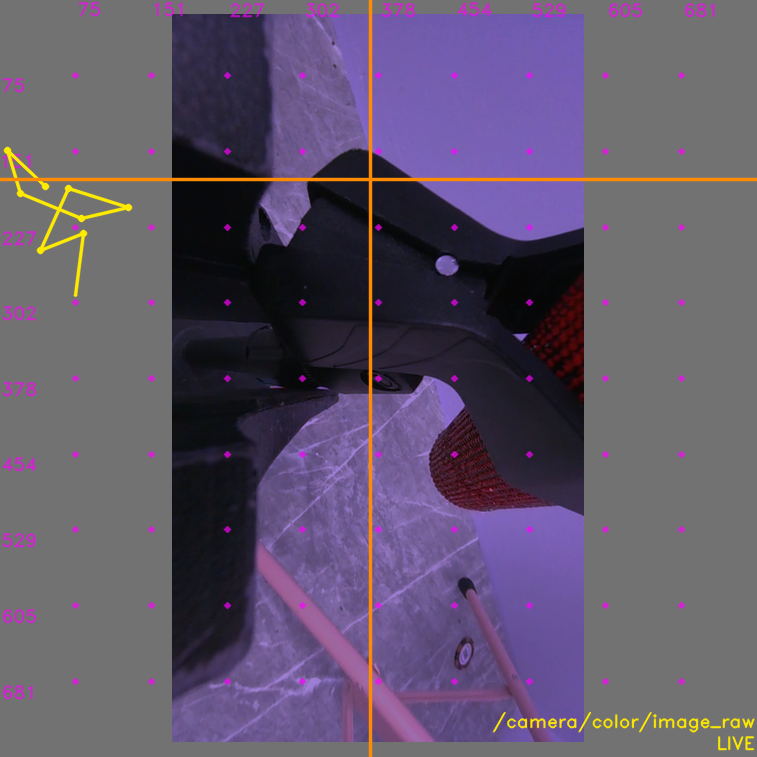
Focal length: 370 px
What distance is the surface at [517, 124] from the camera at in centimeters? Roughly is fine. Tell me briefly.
29 centimetres or so.
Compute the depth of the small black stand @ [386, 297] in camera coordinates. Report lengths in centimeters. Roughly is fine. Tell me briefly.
The small black stand @ [386, 297] sits about 7 centimetres away.
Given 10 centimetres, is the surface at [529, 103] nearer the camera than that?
no
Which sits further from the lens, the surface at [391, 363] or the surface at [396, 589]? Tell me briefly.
The surface at [396, 589] is more distant.
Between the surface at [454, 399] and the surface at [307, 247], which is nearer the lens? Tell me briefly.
The surface at [307, 247], I think.
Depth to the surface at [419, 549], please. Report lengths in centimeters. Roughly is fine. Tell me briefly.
Roughly 44 centimetres.
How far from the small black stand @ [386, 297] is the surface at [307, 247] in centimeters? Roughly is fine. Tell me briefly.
That's roughly 2 centimetres.
